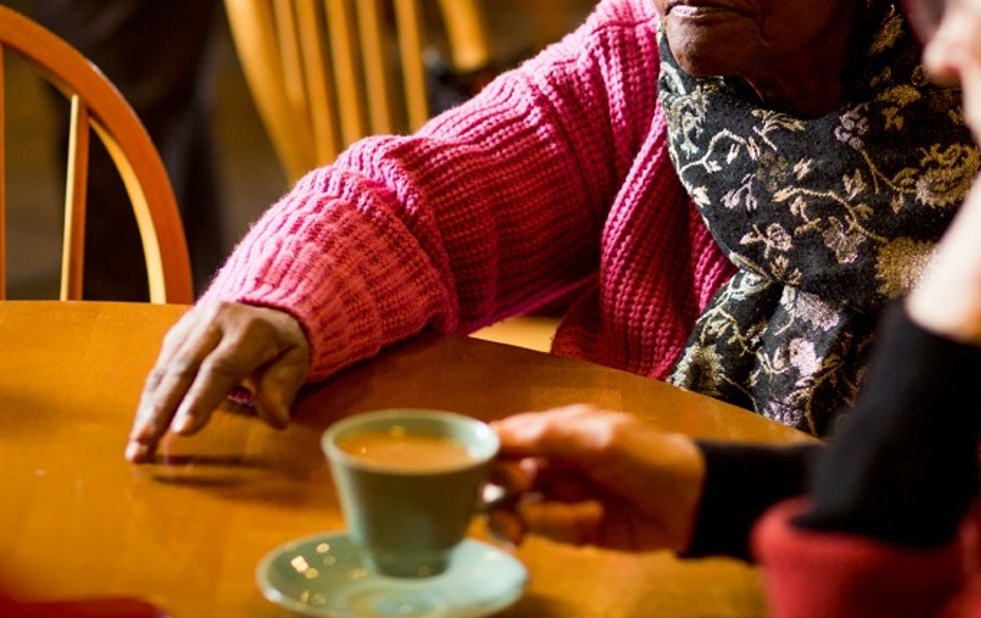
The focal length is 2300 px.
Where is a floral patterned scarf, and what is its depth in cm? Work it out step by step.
Pixel: (813, 224)
Endpoints: (750, 406), (888, 17)
Apparent size = √((888 − 750)² + (406 − 17)²) = 413 px
Real size ≈ 31.5 cm
Distance from the camera = focal length × real size / apparent size = 2300 × 31.5 / 413 = 175.4 cm
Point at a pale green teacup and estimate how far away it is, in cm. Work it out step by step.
Pixel: (409, 483)
Endpoints: (403, 577), (413, 410)
Apparent size = √((413 − 403)² + (577 − 410)²) = 167 px
Real size ≈ 8.4 cm
Distance from the camera = focal length × real size / apparent size = 2300 × 8.4 / 167 = 115.7 cm
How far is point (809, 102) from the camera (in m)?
1.78
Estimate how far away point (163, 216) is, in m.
1.92
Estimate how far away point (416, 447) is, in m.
1.19
